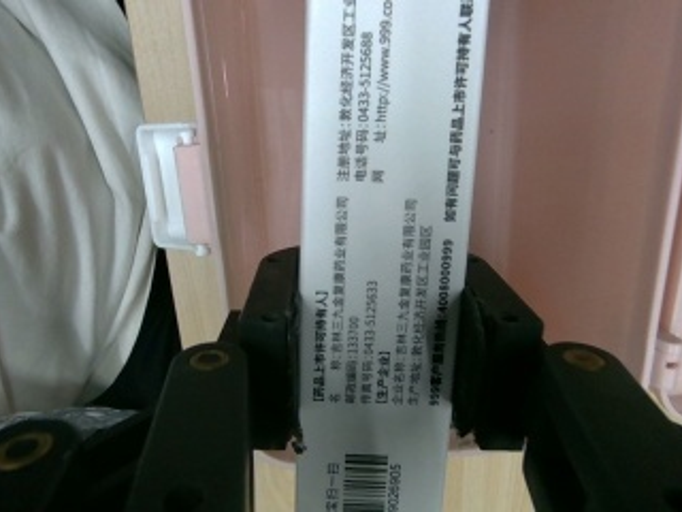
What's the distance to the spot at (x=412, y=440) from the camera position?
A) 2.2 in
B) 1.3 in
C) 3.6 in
C)
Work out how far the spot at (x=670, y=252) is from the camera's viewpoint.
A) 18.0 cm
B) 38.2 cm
A)
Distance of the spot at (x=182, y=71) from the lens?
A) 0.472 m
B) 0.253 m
B)
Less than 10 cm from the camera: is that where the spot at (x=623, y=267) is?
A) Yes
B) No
B)
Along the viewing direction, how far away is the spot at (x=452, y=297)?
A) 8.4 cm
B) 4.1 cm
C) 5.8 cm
A)
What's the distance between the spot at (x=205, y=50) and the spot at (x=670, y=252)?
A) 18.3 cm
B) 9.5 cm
A)
